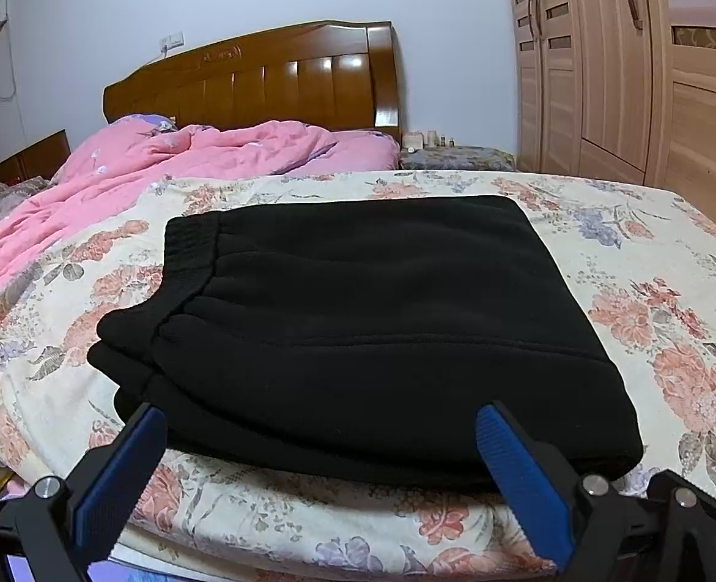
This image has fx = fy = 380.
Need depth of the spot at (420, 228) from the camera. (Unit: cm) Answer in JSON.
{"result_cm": 30.5}

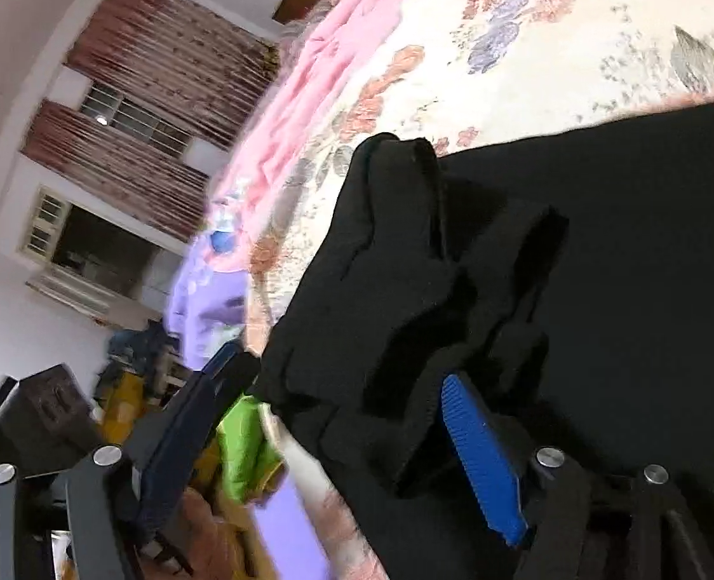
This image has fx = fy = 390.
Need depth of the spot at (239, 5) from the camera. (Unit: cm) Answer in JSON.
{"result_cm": 319.5}

